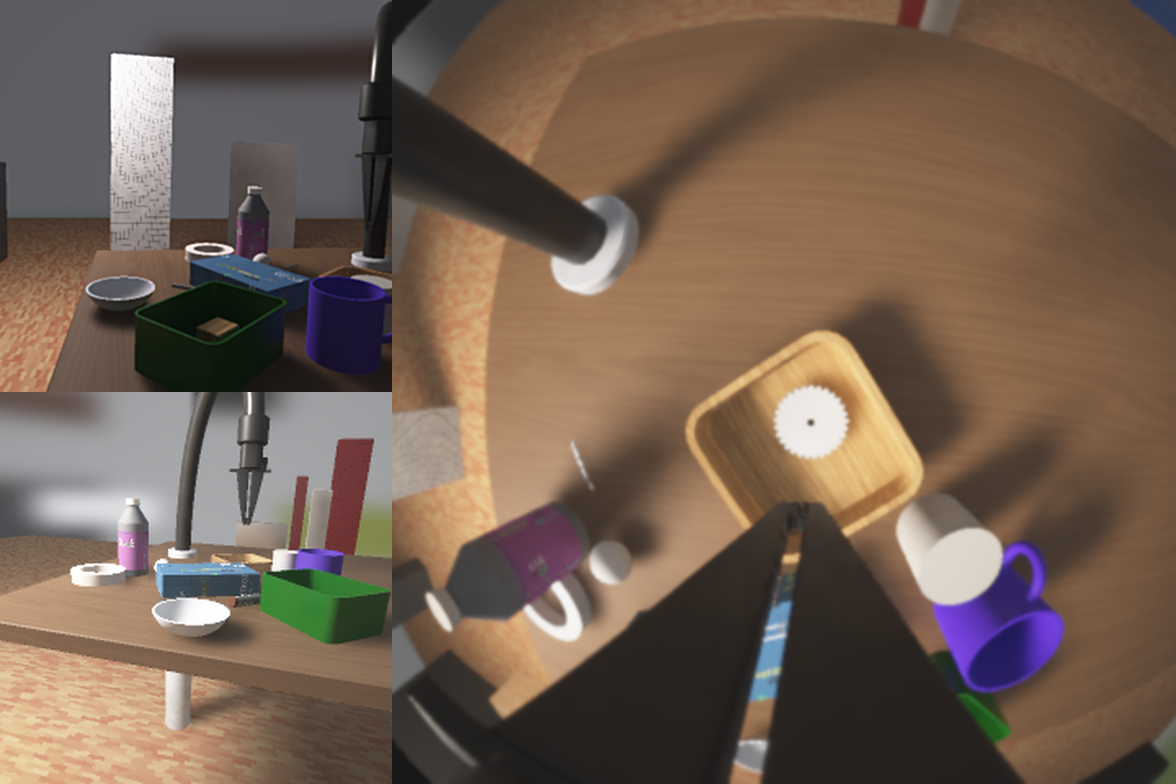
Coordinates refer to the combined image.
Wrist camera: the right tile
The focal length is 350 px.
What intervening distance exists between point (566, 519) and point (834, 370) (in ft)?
0.915

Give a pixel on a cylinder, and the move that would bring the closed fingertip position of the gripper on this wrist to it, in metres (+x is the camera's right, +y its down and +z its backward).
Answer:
(948, 550), offset (0.091, 0.050, -0.041)

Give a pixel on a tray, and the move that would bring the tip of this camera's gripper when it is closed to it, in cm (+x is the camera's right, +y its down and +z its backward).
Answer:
(779, 472), offset (-1.1, 1.3, -11.9)

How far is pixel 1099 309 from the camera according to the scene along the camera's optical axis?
217mm

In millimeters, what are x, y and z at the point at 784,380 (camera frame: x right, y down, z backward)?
(1, -8, -251)

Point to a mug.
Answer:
[995, 613]

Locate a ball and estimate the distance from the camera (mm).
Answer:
(611, 562), 244 mm

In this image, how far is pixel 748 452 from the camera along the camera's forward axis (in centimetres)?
25.6

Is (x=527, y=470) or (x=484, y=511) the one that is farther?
(x=484, y=511)

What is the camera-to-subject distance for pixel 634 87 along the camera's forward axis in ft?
0.856

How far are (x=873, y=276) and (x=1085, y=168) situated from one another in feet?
0.960

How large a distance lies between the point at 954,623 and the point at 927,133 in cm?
41.7

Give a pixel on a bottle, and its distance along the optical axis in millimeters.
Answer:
(511, 566), 182 millimeters

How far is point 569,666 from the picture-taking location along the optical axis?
30.7 cm

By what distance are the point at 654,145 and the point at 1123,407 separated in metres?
0.525

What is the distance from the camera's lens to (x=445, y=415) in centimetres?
95.7

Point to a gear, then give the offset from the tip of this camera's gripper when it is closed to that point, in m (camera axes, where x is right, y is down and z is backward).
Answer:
(807, 433), offset (0.010, -0.018, -0.105)

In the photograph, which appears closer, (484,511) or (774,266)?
(774,266)

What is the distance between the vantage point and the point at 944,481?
24.3 centimetres

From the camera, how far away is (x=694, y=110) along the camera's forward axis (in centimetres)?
25.4

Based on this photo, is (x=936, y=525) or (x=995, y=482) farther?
(x=995, y=482)

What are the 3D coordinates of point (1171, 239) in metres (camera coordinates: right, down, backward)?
(0.463, -0.192, -0.193)

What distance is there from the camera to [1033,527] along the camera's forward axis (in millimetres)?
234
